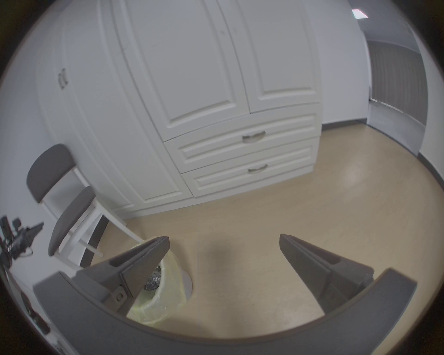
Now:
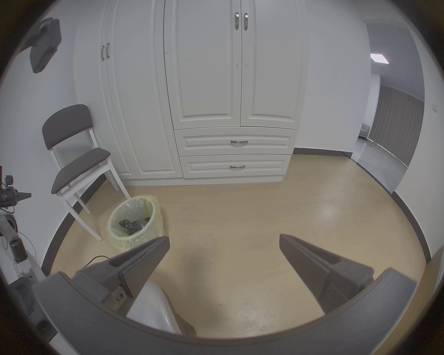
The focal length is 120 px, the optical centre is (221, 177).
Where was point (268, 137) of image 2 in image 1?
[289, 121]
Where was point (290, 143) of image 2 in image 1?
[316, 122]
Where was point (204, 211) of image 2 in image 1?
[229, 236]
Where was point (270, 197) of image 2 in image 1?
[306, 196]
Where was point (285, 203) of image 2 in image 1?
[326, 199]
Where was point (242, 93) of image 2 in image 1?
[242, 68]
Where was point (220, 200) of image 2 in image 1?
[245, 216]
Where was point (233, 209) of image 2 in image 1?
[265, 225]
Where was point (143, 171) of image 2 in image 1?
[145, 199]
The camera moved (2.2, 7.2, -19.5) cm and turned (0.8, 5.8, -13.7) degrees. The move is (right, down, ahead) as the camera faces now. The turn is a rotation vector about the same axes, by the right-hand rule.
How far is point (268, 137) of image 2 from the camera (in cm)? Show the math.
Match in image 1: (289, 121)
Lens distortion: too large to triangulate
Depth ~ 71.1 cm
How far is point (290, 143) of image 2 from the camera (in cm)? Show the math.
Match in image 1: (316, 122)
Lens distortion: too large to triangulate
Depth ~ 73.2 cm
